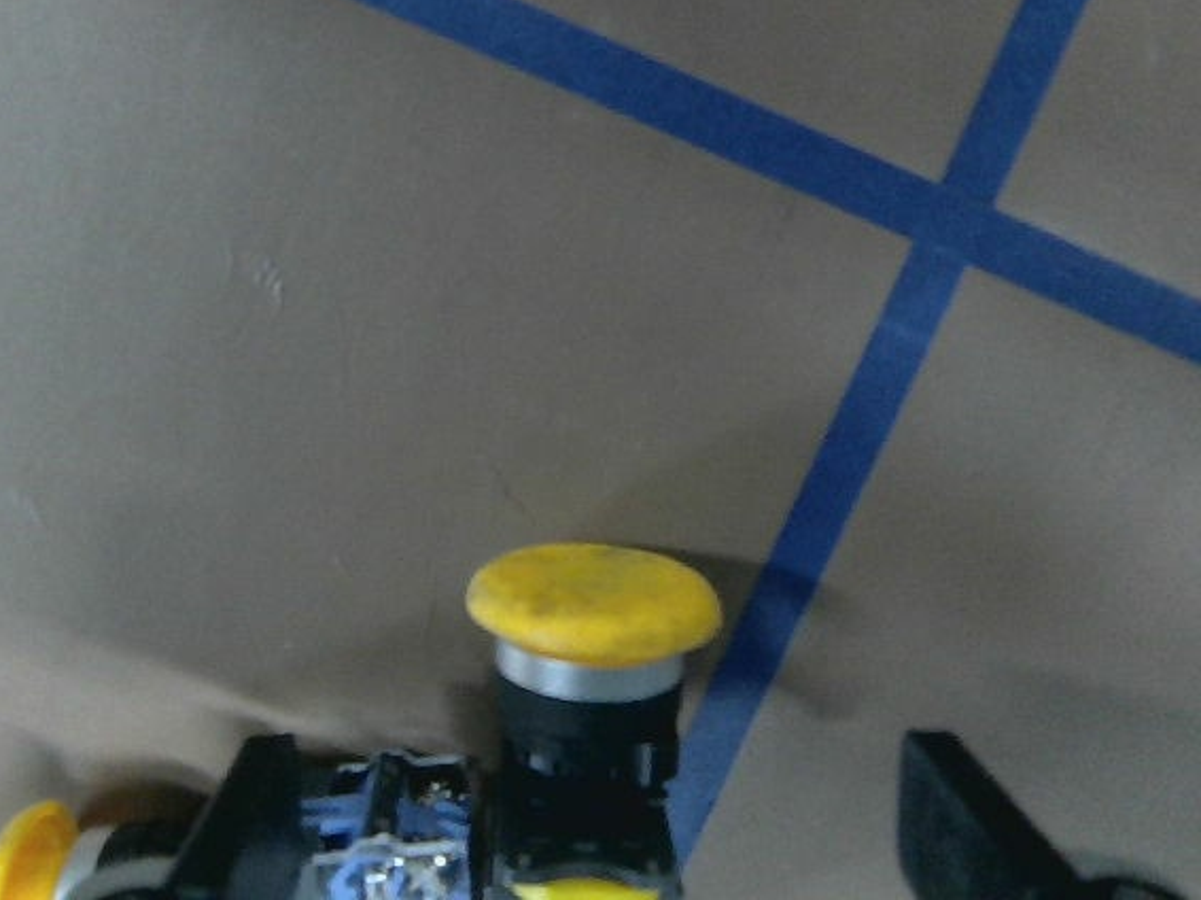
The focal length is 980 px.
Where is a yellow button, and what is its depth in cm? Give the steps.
Position in the image: (590, 603)
Opposite edges: (467, 591), (720, 619)
Span in the image = √((720 - 467)² + (619 - 591)²) = 255 px
Real span ≈ 3.8 cm
Depth = focal length · real span / span in the image = 980 · 3.8 / 255 = 14.6 cm
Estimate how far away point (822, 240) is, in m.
0.16
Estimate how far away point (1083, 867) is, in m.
0.18
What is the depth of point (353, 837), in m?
0.15
